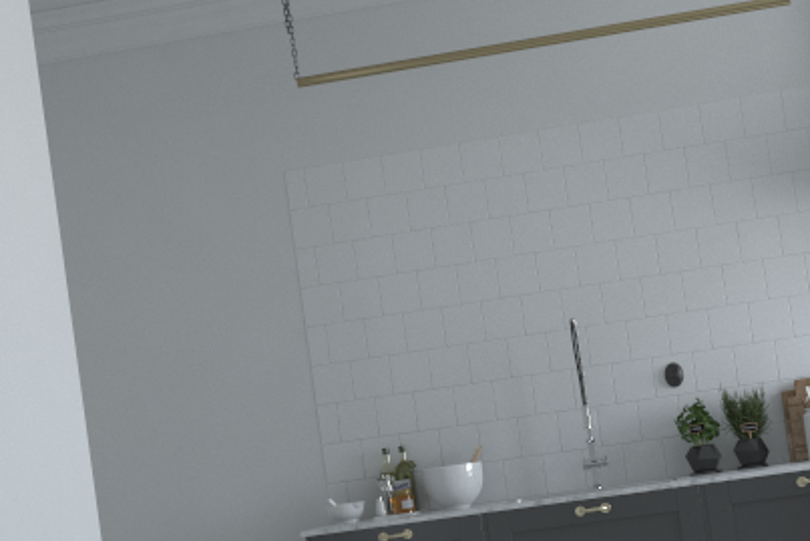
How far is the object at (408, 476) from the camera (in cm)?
741.8
